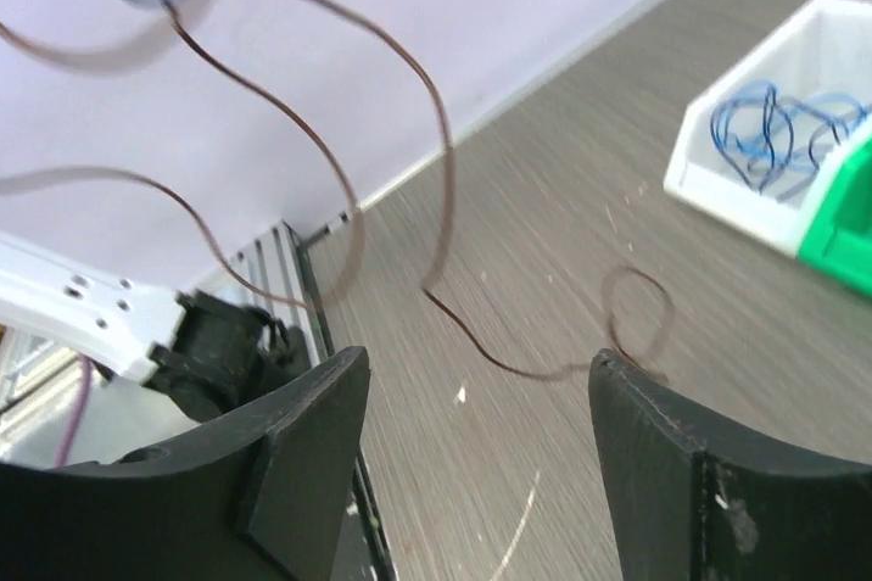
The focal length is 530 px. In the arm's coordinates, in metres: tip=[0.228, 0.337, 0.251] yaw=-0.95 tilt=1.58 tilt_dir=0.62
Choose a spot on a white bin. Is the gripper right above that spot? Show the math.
White bin: at (831, 51)
Going straight down, the gripper lands at: (639, 559)
Offset right in the image ≈ 0.232 m
Offset up in the image ≈ 0.336 m
Image right, in the arm's axes = (cos(yaw), sin(yaw)) = (cos(-0.95), sin(-0.95)) = (0.582, -0.813)
Image up, in the arm's axes = (-sin(yaw), cos(yaw)) = (0.813, 0.582)
Move = offset right × image right + offset up × image up = 0.232 × (0.582, -0.813) + 0.336 × (0.813, 0.582) = (0.408, 0.007) m
Target = tip + move = (0.228, 0.337) + (0.408, 0.007) = (0.636, 0.344) m
Distance to move = √(0.408² + 0.007²) = 0.408 m
Lined up (within 0.02 m)? 0.408 ≥ 0.02, so no
